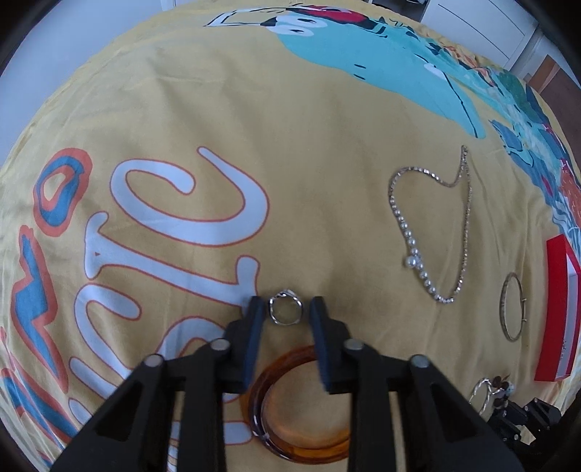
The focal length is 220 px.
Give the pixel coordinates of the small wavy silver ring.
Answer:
(273, 310)

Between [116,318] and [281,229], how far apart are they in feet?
0.344

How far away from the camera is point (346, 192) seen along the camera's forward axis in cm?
13.1

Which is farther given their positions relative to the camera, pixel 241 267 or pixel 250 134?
pixel 250 134

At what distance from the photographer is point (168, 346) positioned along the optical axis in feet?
0.299

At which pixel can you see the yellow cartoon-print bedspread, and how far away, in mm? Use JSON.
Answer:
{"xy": [327, 163], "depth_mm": 136}

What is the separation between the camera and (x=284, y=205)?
0.123m

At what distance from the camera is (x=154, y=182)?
0.115 meters

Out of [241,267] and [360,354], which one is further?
[241,267]

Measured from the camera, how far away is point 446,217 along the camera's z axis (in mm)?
135

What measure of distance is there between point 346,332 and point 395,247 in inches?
2.62

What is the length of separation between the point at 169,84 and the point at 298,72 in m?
0.122

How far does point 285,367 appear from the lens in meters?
0.098

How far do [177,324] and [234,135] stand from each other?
0.118m

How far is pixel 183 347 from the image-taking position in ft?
0.305

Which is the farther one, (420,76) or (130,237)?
(420,76)

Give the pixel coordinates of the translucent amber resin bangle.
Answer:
[301,450]

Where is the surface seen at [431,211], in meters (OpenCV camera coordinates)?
(0.103, -0.024, 0.135)

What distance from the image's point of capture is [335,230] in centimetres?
12.4

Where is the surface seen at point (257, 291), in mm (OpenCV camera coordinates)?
(-15, 23, 109)
